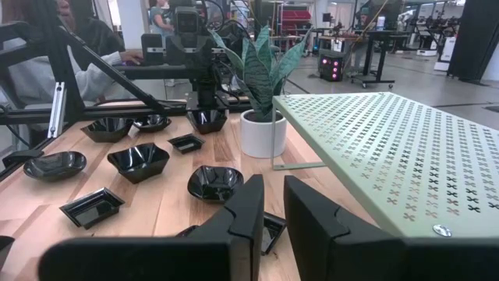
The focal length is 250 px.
The lateral offset of the small square black plate at column 90, row 209 from the gripper fingertips is 9 inches left.
Moving straight along its axis, the tool tip reaches the level of the small square black plate at column 90, row 209 after 8 inches.
